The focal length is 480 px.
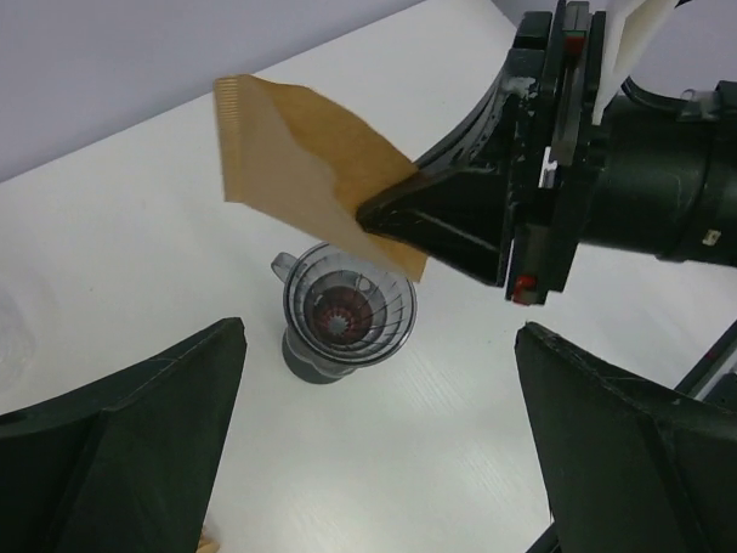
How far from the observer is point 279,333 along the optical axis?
0.562 m

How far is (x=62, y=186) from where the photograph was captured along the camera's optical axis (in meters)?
0.572

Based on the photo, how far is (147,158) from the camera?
1.985 feet

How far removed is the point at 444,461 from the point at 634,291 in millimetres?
376

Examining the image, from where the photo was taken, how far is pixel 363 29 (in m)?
0.747

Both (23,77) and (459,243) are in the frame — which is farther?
(23,77)

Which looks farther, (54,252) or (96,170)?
(96,170)

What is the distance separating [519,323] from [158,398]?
1.912 ft

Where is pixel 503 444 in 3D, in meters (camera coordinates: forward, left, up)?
(0.566, -0.162, -0.201)

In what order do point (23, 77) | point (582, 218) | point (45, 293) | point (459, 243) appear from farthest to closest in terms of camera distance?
point (45, 293)
point (23, 77)
point (459, 243)
point (582, 218)

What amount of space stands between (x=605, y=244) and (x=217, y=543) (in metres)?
0.476

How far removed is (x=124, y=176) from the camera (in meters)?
0.591

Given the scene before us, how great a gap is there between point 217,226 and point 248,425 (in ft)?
0.799

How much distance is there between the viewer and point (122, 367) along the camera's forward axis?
51.8 cm

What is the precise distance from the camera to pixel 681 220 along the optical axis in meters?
0.160

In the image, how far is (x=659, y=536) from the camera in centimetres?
7.2

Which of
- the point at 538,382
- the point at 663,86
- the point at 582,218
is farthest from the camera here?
the point at 663,86

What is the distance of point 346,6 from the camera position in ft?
2.255

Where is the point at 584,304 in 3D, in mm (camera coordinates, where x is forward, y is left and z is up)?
(652, -300, -39)

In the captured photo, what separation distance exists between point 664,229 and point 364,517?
0.457 meters

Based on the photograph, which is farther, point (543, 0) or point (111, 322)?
point (543, 0)

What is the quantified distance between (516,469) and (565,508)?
50.0 centimetres

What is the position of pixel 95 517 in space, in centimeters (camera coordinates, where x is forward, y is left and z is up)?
(7.5, 4.3, -3.8)
